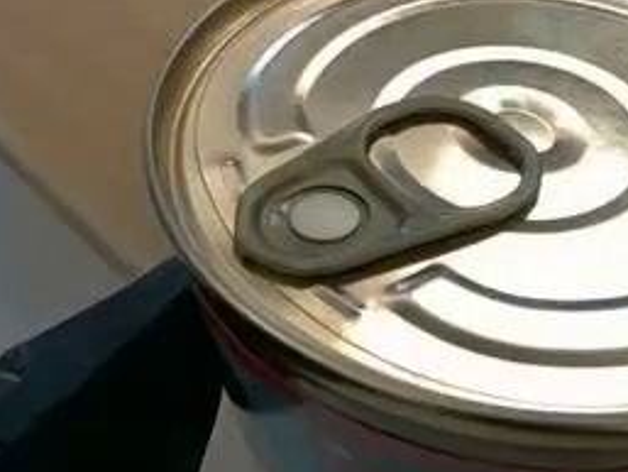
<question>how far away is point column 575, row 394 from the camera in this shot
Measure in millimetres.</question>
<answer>Maybe 69 mm.</answer>
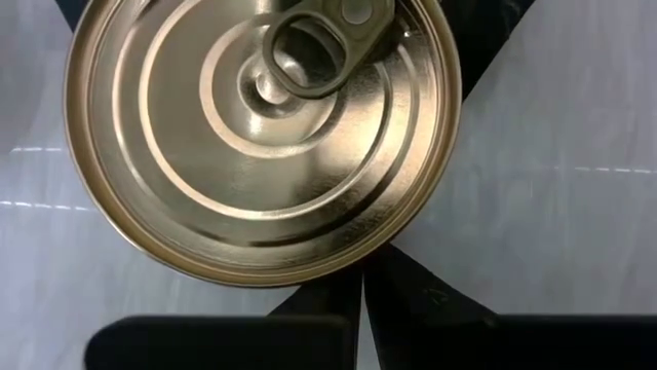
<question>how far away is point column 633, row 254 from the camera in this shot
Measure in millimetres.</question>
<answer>Maybe 111 mm.</answer>
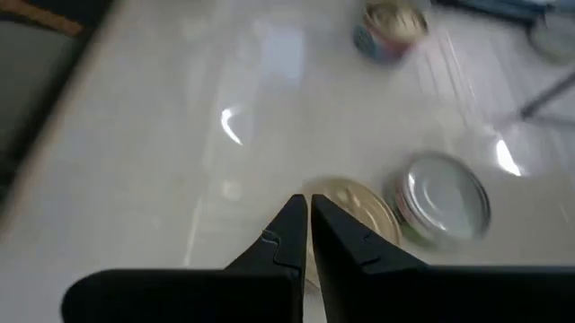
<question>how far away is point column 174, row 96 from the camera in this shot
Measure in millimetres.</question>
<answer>Maybe 286 mm.</answer>
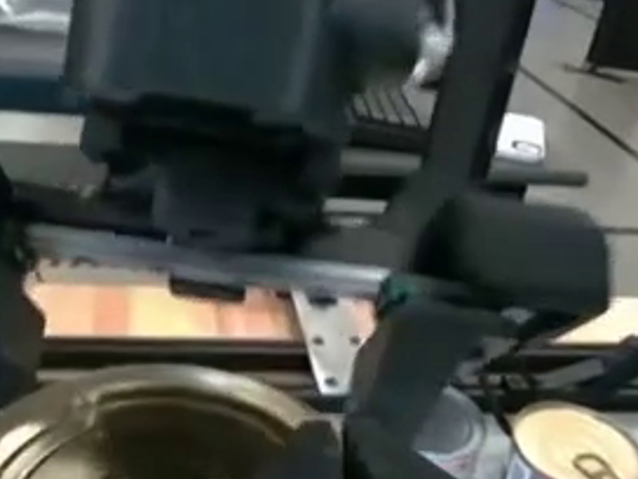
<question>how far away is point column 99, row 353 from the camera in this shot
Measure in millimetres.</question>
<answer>Maybe 558 mm.</answer>
